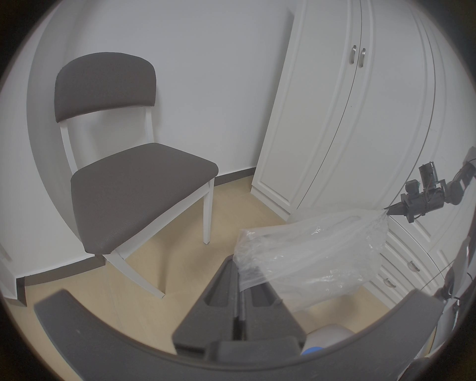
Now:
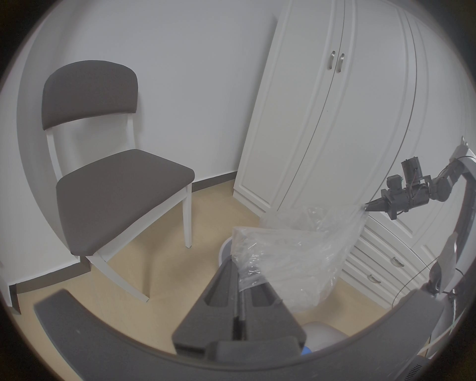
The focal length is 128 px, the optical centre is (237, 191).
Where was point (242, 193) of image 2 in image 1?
[260, 190]
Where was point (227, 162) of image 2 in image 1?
[246, 157]
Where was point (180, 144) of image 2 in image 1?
[199, 139]
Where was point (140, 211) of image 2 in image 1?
[163, 206]
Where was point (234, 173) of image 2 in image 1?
[253, 169]
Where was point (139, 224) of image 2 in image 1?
[160, 220]
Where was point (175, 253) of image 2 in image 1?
[193, 248]
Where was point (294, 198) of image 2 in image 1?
[316, 196]
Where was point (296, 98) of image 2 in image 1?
[319, 92]
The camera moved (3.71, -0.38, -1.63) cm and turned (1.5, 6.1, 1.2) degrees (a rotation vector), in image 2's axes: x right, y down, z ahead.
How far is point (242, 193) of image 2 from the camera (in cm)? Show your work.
Same point in image 1: (260, 190)
Lens distortion: small
Without the rotation = (260, 190) rotated by (-1.5, -6.1, -1.2) degrees = (246, 193)
Shift in x = 246 - 242 = 4 px, too small to triangulate
Estimated depth: about 99.1 cm
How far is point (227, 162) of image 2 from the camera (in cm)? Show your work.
Same point in image 1: (246, 157)
Lens distortion: small
Without the rotation = (246, 157) rotated by (-1.5, -6.1, -1.2) degrees = (232, 161)
Shift in x = 232 - 227 = 5 px, too small to triangulate
Estimated depth: about 115.2 cm
